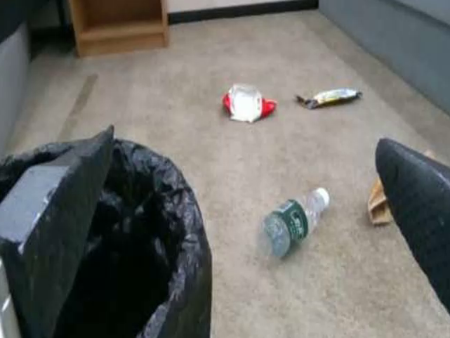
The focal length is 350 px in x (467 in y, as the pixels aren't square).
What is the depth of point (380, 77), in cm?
116.6
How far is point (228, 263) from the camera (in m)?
0.609
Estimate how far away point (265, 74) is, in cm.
123.4
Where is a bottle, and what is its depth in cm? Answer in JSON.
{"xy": [286, 225], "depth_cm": 58.4}
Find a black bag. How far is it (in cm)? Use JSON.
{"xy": [151, 211], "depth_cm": 33.1}
